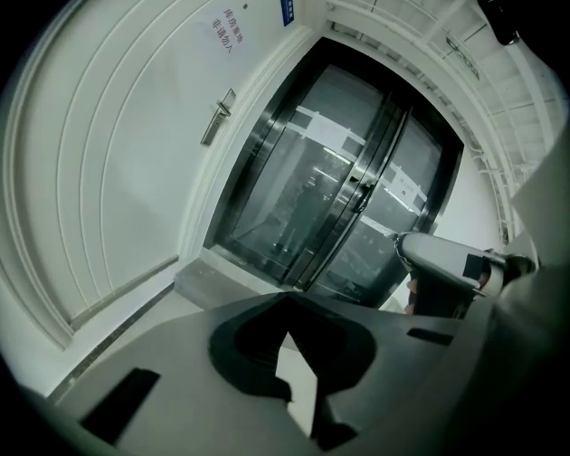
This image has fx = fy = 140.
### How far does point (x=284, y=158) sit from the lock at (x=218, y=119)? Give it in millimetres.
580

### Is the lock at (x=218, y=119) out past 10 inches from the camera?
Yes.

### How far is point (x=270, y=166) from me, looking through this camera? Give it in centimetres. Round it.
106

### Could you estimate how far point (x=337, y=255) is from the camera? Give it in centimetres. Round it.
115

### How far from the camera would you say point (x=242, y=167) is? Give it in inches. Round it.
40

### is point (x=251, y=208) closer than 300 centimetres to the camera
Yes.

